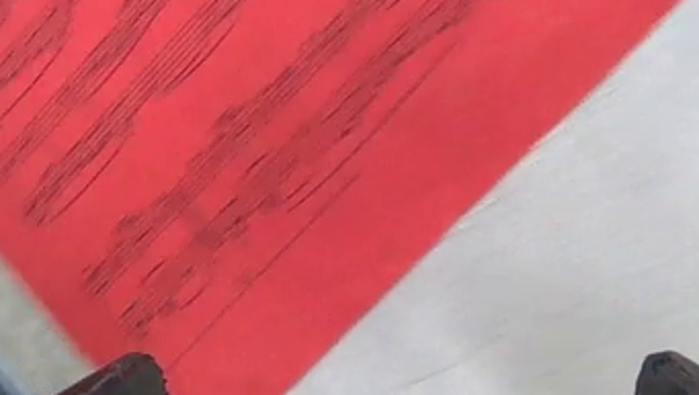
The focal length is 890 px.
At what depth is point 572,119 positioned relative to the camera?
0.793 feet

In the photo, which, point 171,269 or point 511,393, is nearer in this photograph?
point 511,393

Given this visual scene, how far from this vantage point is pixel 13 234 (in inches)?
10.92

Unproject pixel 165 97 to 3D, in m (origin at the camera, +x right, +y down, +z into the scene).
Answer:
(-0.053, -0.029, 0.269)

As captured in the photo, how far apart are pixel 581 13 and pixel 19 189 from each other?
17.3cm

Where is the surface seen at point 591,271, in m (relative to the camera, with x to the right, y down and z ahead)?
(0.066, 0.020, 0.237)

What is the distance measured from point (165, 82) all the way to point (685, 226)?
0.503 feet

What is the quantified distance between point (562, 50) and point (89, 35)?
139 mm

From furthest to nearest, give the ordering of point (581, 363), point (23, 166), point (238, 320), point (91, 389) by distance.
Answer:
1. point (23, 166)
2. point (238, 320)
3. point (581, 363)
4. point (91, 389)

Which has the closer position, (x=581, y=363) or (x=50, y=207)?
(x=581, y=363)

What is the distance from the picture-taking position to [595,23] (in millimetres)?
241

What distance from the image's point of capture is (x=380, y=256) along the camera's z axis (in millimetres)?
250

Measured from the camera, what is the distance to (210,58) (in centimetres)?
26.6

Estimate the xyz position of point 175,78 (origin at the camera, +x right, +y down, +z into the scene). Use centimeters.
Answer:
(-5.0, -3.4, 26.8)

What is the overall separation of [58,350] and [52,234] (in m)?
0.035

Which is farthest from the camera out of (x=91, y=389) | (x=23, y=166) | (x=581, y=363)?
(x=23, y=166)

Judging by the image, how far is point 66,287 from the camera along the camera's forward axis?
27.2 centimetres

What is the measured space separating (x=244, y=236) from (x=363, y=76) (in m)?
0.057

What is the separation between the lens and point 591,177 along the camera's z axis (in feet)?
0.784

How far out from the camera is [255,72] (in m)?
0.263

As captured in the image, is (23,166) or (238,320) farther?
(23,166)

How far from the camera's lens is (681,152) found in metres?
0.234

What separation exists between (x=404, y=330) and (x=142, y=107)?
0.102 m
